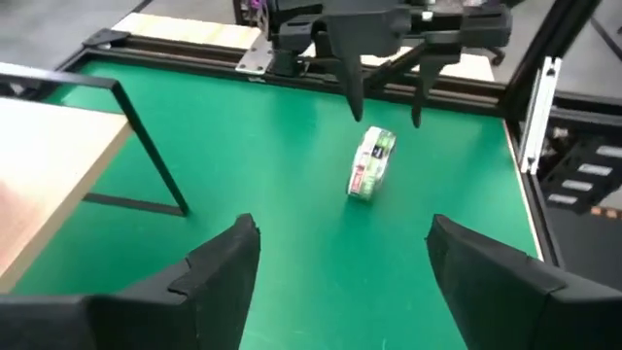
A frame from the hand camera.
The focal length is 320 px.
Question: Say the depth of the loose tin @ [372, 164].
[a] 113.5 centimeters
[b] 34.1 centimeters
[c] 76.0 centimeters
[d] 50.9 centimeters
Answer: b

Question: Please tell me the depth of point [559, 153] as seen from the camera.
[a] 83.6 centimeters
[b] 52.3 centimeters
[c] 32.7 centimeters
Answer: b

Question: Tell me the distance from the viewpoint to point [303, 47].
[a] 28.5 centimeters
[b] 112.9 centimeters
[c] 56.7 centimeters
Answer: a

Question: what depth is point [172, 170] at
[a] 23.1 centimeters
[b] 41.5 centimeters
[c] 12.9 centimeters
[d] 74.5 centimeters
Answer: b

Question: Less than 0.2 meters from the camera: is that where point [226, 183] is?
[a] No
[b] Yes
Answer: a

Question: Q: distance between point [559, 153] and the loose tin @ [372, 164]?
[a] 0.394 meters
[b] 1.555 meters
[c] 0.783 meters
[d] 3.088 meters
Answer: a

